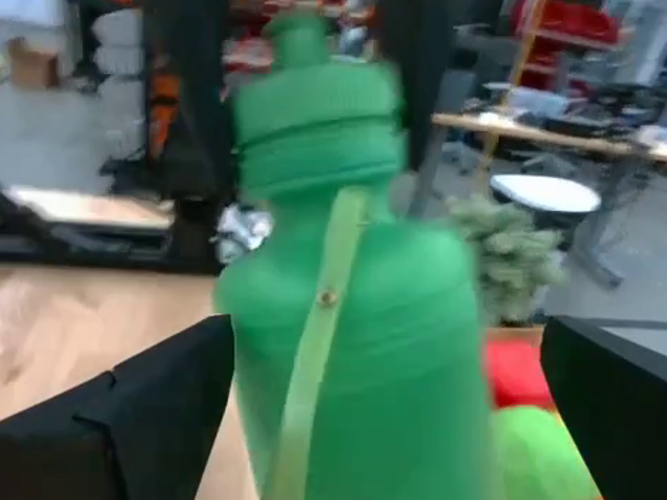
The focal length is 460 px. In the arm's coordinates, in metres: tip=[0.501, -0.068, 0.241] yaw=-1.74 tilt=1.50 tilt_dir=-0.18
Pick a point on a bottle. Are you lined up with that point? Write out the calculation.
Bottle: pixel (401, 440)
Spot straight below the gripper: (386, 332)
Gap right in the picture ≈ 0.008 m
Gap up in the picture ≈ -0.009 m
Picture right, in the arm's axes = (cos(yaw), sin(yaw)) = (cos(-1.74), sin(-1.74)) = (-0.168, -0.986)
Picture up, in the arm's axes = (-sin(yaw), cos(yaw)) = (0.986, -0.168)
Move = gap right × picture right + gap up × picture up = 0.008 × (-0.168, -0.986) + (-0.009) × (0.986, -0.168) = (-0.010, -0.006) m
New position = tip + move = (0.501, -0.068) + (-0.010, -0.006) = (0.491, -0.074) m
Length of the move = √((-0.010)² + (-0.006)²) = 0.012 m
Lined up (within 0.02 m)? 0.012 < 0.02, so yes
